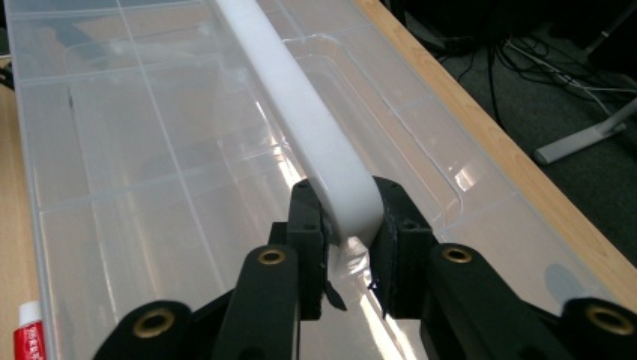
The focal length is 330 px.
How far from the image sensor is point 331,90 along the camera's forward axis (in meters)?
0.412

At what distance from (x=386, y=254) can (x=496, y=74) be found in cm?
173.8

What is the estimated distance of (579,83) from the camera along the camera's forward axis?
1547mm

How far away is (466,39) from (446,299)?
1.741 meters

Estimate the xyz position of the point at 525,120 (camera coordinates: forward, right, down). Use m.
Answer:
(1.394, 0.890, -0.255)

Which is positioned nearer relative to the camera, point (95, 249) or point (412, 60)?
point (95, 249)

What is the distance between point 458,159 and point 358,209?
329mm

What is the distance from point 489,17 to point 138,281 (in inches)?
64.35

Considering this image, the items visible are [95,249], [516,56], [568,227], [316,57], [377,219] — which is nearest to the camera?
[377,219]

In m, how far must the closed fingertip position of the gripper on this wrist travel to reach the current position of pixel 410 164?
0.271

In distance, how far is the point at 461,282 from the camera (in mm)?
61

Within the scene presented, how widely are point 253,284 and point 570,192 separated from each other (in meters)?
1.522

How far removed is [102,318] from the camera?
248 mm

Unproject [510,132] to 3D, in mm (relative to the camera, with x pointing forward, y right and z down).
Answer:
(1349, 798, -196)

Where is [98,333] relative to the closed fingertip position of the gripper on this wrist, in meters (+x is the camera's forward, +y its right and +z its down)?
(0.130, -0.173, 0.109)

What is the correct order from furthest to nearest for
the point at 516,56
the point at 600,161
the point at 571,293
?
the point at 516,56, the point at 600,161, the point at 571,293

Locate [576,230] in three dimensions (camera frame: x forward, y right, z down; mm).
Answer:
(354, 283, 55)

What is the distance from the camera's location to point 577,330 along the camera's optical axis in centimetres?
5.3

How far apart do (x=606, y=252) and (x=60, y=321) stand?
510 mm

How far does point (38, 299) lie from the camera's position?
25.8 cm

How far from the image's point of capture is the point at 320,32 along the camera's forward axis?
0.468 meters

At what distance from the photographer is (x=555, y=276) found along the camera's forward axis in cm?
32.4

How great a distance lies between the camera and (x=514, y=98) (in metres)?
1.457

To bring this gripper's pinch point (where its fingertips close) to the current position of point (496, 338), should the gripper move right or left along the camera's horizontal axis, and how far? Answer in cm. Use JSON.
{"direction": "right", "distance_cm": 1.8}

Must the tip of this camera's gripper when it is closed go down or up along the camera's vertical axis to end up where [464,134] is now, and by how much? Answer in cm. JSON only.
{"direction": "up", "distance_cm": 6.3}

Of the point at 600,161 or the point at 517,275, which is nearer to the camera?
the point at 517,275

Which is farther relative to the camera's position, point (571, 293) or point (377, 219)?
point (571, 293)
